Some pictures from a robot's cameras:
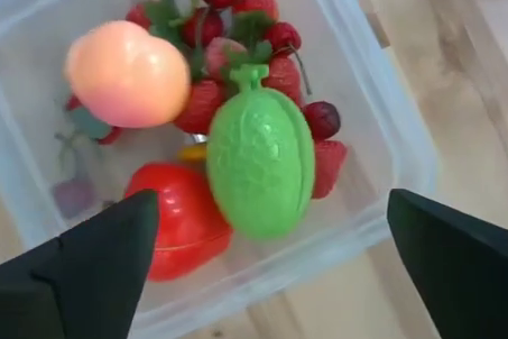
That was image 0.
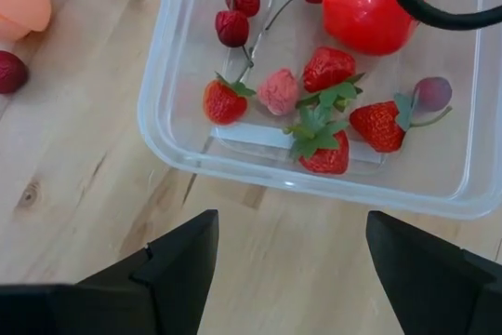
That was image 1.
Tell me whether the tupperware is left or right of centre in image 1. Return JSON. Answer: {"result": "right"}
